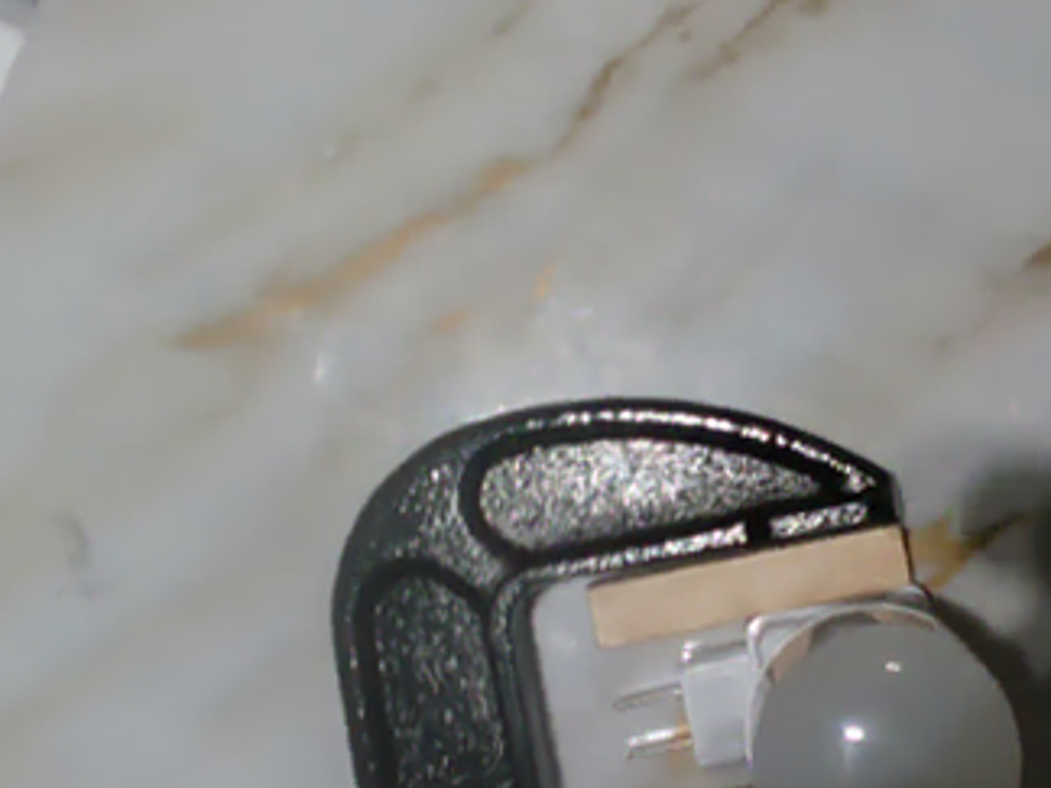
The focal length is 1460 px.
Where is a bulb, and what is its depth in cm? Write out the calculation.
Pixel: (890, 744)
Endpoints: (750, 752), (1016, 752)
Size in pixels = 1016 - 750 = 266 px
True size ≈ 4.6 cm
Distance from the camera = focal length * true size / size in pixels = 1460 * 4.6 / 266 = 25.2 cm
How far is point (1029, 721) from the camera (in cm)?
36.6
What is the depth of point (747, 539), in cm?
34.6
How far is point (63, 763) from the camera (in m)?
0.366
